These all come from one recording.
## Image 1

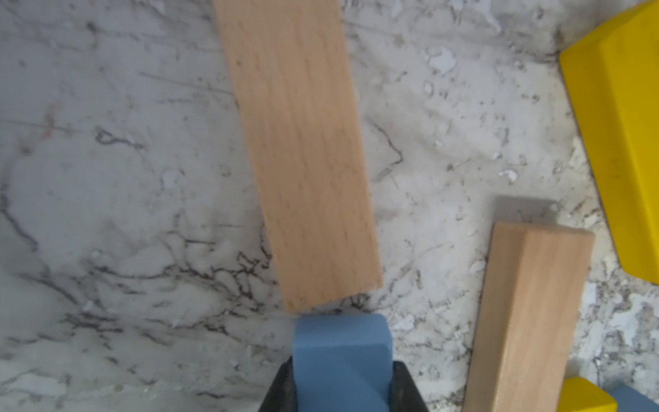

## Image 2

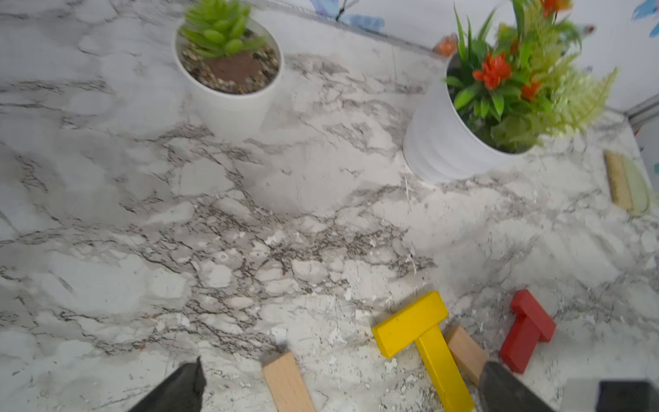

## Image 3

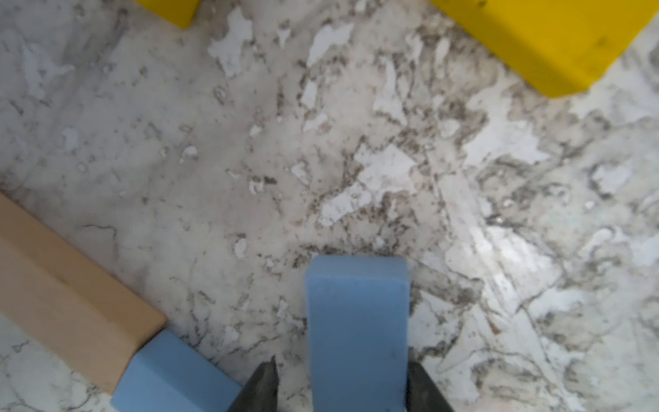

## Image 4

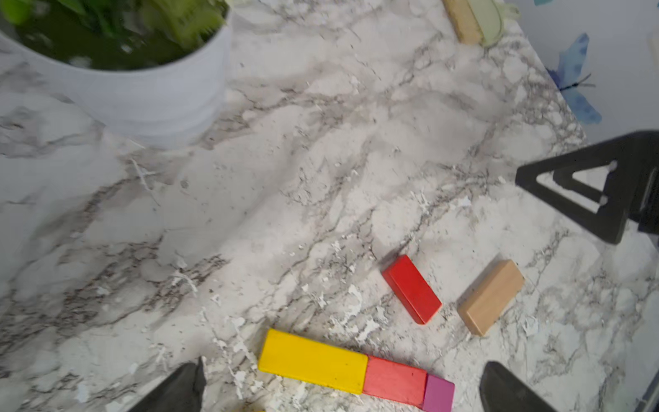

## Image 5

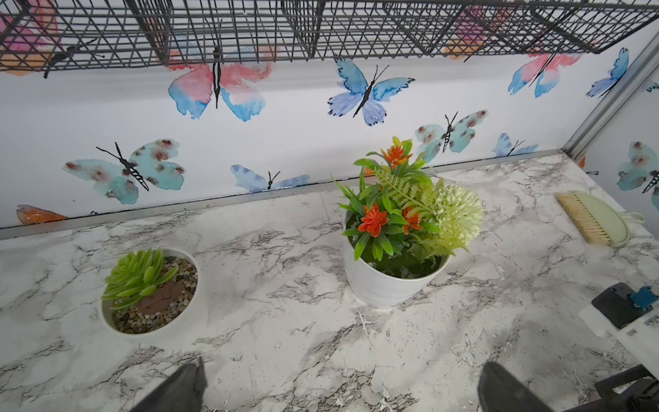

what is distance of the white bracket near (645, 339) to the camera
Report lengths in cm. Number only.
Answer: 23.7
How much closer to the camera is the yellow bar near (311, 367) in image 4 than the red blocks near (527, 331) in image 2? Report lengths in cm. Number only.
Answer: 12.2
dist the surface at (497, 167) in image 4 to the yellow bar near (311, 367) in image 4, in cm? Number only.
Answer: 33.0
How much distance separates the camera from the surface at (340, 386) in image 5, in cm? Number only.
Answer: 32.5
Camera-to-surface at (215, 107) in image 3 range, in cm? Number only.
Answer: 8.9
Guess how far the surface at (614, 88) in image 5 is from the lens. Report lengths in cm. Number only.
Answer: 55.9
